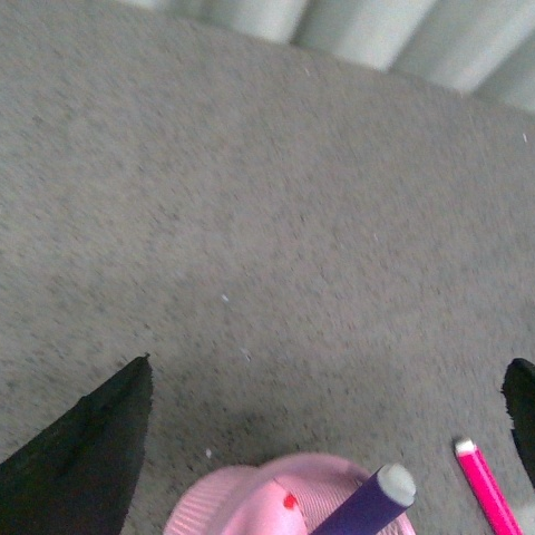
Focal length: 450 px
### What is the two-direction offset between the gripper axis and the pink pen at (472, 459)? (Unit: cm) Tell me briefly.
You'd move 12 centimeters right and 20 centimeters down.

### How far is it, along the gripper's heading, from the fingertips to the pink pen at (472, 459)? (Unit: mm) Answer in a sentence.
Along the gripper's pointing direction, the pink pen at (472, 459) lies ahead of the fingertips by 125 millimeters.

